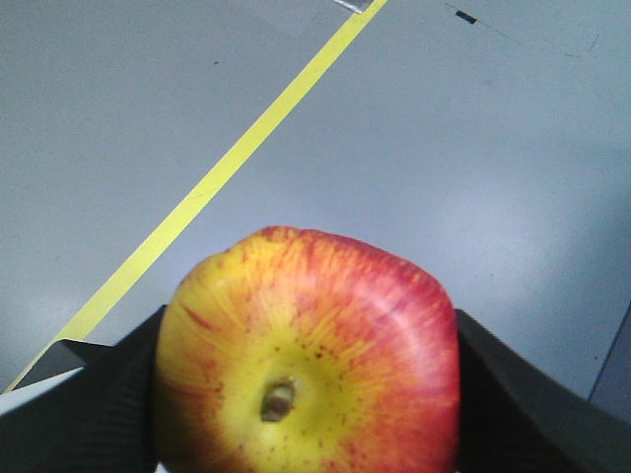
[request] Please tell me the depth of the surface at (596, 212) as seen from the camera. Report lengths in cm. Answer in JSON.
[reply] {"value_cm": 122.4}
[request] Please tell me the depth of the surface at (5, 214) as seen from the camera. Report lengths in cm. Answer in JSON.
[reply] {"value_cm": 119.7}
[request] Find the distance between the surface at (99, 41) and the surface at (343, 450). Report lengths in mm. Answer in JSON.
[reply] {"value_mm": 1588}
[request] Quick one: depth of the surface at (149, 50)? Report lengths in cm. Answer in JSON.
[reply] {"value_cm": 142.1}
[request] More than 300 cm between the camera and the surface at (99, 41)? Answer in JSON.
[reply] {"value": false}
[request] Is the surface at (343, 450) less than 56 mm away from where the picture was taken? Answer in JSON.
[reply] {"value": false}
